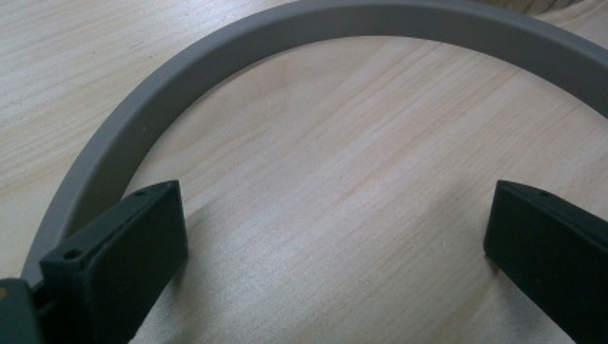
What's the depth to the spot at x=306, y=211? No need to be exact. 10 cm.
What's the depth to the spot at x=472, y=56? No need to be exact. 14 cm.
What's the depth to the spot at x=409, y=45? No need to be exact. 14 cm.
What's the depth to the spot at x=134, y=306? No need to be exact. 6 cm.
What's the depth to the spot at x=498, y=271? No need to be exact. 9 cm.
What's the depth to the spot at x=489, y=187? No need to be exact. 11 cm.
